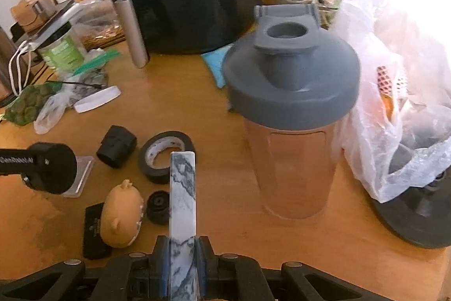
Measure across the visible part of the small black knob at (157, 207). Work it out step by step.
Actual size ≈ 3.7 cm
Edges: (156, 224), (159, 190)
Apparent size = √((159 − 156)² + (224 − 190)²) = 34 px
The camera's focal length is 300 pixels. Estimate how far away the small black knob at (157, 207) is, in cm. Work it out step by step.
Distance = focal length × actual size ÷ apparent size = 300 × 3.7 ÷ 34 = 32.6 cm
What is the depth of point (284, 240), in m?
0.274
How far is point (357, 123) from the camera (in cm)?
22.1
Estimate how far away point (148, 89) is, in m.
0.494
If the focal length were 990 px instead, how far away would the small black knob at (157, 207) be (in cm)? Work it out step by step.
Distance = focal length × actual size ÷ apparent size = 990 × 3.7 ÷ 34 = 107.7 cm
